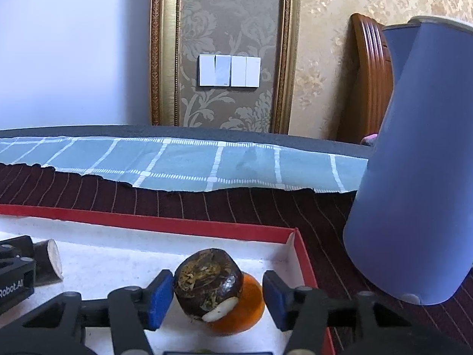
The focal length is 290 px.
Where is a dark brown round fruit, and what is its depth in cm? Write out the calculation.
Pixel: (207, 285)
Endpoints: (180, 304), (237, 266)
Size in pixels = √((237 - 180)² + (304 - 266)²) = 69 px
Real size ≈ 3.3 cm
Depth = focal length × real size / size in pixels = 290 × 3.3 / 69 = 13.9 cm
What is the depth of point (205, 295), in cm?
12.6
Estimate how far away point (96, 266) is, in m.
0.22
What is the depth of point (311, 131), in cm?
91.2
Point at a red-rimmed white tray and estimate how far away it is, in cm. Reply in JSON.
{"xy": [108, 251], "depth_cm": 23.5}
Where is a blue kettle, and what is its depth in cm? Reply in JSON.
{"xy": [426, 210], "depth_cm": 17.0}
